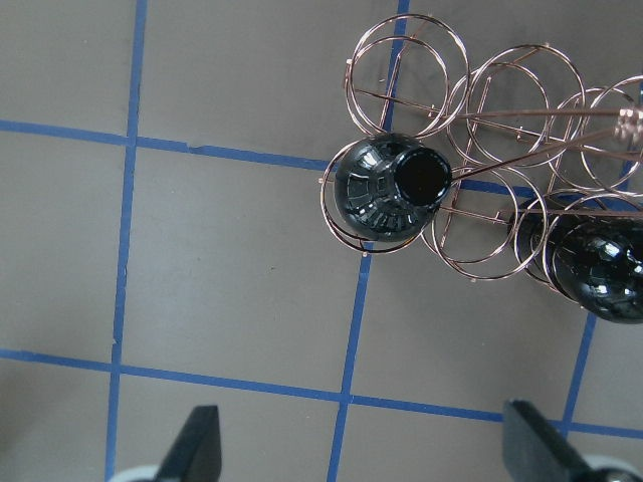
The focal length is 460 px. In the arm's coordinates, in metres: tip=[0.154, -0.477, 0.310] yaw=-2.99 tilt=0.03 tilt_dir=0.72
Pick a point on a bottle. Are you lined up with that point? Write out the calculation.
Bottle: pixel (392, 180)
Spot straight below the gripper: (343, 265)
Gap right in the image ≈ 0.018 m
Gap up in the image ≈ 0.080 m
Image right, in the arm's axes = (cos(yaw), sin(yaw)) = (cos(-2.99), sin(-2.99)) = (-0.989, -0.151)
Image up, in the arm's axes = (-sin(yaw), cos(yaw)) = (0.151, -0.989)
Move = gap right · image right + gap up · image up = 0.018 · (-0.989, -0.151) + 0.080 · (0.151, -0.989) = (-0.006, -0.082) m
Goal = tip + move = (0.154, -0.477) + (-0.006, -0.082) = (0.148, -0.559) m
Distance to move = √((-0.006)² + (-0.082)²) = 0.082 m
Lined up (within 0.02 m)? 0.082 ≥ 0.02, so no
